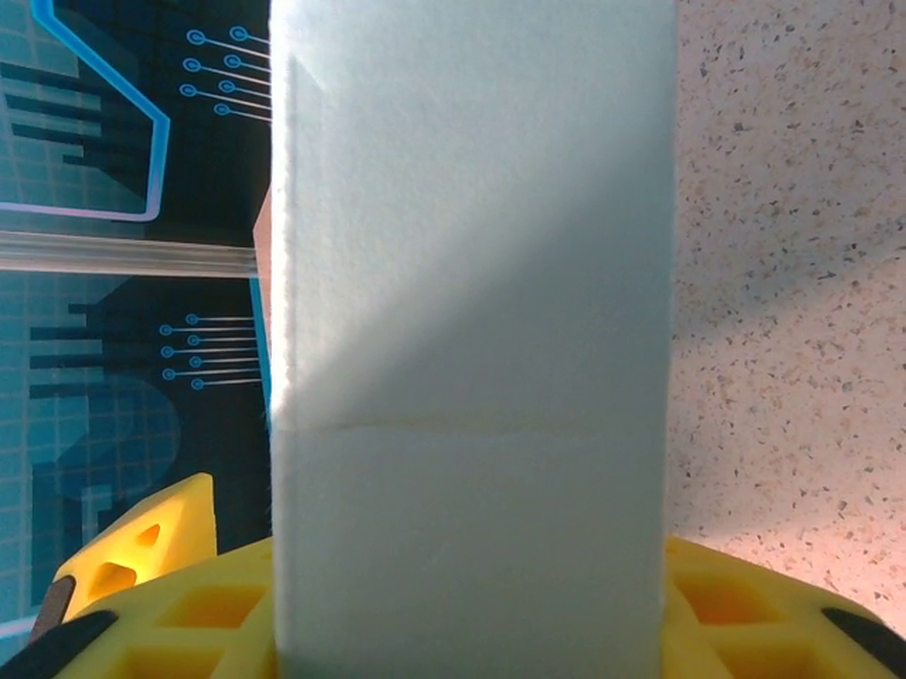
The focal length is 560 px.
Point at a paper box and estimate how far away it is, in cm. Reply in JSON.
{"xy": [467, 283], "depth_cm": 5.7}
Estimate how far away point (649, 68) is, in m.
0.06
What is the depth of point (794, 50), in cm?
19.6
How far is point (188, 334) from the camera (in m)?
0.88
